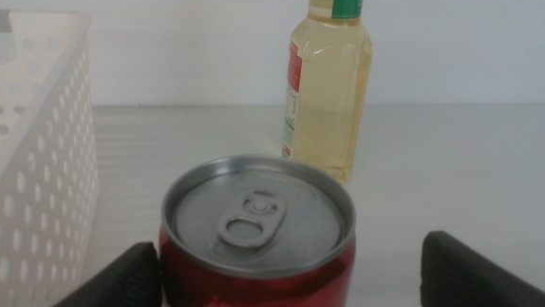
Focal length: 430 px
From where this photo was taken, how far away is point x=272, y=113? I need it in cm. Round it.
It's about 53 cm away.
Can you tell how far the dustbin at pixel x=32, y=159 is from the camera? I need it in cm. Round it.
Its depth is about 18 cm.
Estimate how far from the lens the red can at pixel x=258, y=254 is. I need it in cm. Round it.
Roughly 11 cm from the viewpoint.
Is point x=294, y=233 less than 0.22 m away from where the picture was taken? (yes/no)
Yes
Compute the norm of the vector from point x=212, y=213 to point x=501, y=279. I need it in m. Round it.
Straight line: 0.07 m.
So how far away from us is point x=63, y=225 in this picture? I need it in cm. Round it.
Somewhere near 23 cm.
